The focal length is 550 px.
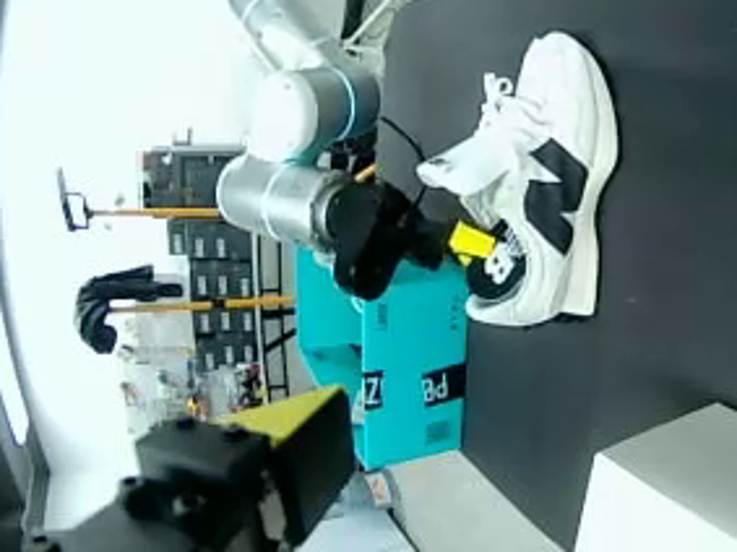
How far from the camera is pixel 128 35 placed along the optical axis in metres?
2.92

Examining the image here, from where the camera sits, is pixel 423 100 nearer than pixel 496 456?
No

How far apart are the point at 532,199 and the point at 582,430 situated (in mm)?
268

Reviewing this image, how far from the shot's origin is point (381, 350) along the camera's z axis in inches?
28.37

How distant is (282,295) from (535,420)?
2.74m

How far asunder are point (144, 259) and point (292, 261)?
1008 millimetres

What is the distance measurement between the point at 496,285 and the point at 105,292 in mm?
2623

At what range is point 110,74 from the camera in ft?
9.71

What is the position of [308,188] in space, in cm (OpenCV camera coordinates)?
(-6.9, -9.5, 61.3)

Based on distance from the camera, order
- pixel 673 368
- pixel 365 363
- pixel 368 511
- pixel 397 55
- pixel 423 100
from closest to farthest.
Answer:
pixel 673 368
pixel 365 363
pixel 423 100
pixel 397 55
pixel 368 511

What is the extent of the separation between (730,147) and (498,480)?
56.5 centimetres

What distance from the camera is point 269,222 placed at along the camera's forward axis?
0.65 metres

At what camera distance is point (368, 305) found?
694 millimetres

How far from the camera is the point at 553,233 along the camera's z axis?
472mm

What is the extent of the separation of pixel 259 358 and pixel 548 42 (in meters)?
3.06

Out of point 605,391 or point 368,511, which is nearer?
point 605,391

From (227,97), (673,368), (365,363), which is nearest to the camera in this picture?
(673,368)

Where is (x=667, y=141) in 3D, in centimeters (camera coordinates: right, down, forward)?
(24.8, -11.2, 39.9)

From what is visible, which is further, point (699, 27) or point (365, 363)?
point (365, 363)

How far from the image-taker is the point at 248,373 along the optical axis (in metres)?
3.49

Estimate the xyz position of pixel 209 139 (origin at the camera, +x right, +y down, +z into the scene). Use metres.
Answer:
(-1.034, -0.798, 3.282)

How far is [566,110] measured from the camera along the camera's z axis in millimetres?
447

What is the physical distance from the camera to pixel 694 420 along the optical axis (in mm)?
353
